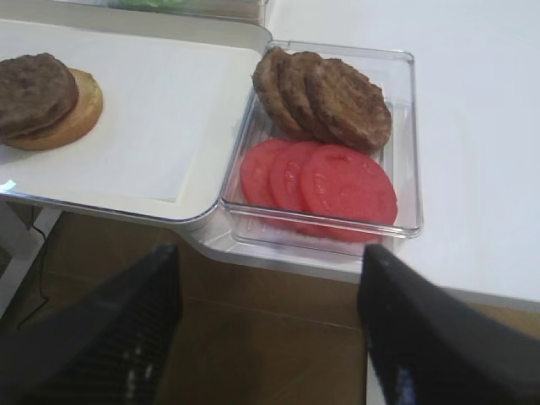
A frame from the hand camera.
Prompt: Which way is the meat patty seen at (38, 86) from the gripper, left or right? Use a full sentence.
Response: Relative to my fingers, the meat patty seen at (38, 86) is on my left.

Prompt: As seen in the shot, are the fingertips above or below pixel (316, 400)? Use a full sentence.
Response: In the shot, the fingertips are above pixel (316, 400).

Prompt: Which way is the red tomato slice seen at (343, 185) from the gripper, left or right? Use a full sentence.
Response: Relative to my fingers, the red tomato slice seen at (343, 185) is on my right.

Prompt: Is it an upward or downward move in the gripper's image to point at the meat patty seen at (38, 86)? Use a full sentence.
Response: In my own camera frame, to point at the meat patty seen at (38, 86) I have to go up.

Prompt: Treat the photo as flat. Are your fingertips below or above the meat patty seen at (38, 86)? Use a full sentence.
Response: In the photo, the fingertips are below the meat patty seen at (38, 86).

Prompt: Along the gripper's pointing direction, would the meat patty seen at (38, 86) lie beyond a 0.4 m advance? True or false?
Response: False.

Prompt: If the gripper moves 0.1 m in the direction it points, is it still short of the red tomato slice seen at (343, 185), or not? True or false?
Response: True.

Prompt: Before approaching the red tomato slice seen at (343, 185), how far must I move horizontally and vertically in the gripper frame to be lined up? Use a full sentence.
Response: It's 0.055 m right and 0.042 m down in the gripper's frame.

